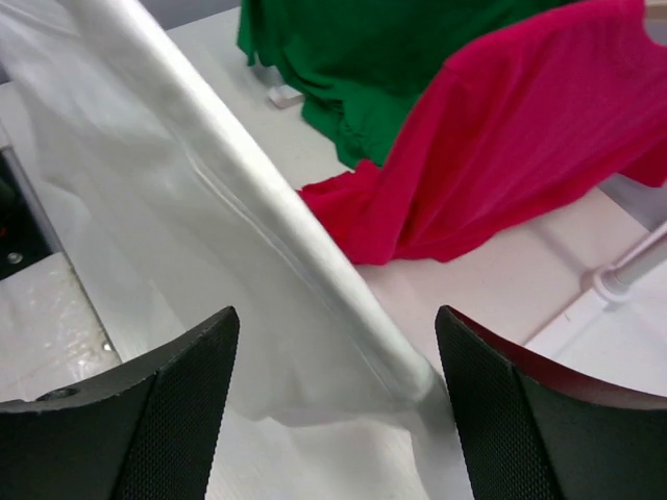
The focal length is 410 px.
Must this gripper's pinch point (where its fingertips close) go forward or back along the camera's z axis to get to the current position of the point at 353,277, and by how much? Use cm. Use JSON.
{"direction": "back", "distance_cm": 2.1}

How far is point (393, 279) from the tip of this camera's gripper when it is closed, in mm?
397

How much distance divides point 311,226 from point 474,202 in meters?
0.329

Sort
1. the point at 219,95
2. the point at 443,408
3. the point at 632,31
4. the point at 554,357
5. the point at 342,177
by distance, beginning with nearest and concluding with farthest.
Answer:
1. the point at 443,408
2. the point at 632,31
3. the point at 554,357
4. the point at 342,177
5. the point at 219,95

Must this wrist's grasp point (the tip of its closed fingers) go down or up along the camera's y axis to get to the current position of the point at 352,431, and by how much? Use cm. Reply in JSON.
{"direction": "down", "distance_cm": 17.4}

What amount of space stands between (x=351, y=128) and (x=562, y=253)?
35.2cm

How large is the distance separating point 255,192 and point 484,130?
23.9 cm

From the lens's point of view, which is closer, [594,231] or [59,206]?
[59,206]

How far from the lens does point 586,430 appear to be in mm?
60

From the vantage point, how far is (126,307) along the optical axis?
488 millimetres

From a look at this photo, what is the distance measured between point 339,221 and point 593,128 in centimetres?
28.1

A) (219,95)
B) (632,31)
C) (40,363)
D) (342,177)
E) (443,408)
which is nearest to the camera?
(443,408)

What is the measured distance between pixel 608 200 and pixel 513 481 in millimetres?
685

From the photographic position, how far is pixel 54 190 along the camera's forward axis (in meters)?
0.554

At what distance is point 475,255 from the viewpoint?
1.863 ft

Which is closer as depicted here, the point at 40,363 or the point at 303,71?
the point at 40,363

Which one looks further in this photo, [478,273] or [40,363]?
[478,273]

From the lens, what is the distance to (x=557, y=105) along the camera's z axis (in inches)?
13.21

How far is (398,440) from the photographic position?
44.9 cm

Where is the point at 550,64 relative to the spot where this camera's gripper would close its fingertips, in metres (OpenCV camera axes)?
(0.150, -0.155, 0.139)

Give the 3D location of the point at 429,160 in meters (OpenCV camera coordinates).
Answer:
(0.073, -0.079, 0.340)

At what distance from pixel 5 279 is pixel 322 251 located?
53.2 cm

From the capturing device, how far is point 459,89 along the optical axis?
0.281 metres

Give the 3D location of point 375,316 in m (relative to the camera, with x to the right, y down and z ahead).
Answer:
(0.010, 0.018, 0.127)

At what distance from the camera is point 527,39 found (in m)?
0.264

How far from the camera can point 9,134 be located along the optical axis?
0.589 meters

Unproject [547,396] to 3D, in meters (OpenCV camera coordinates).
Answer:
(0.037, 0.025, 0.073)
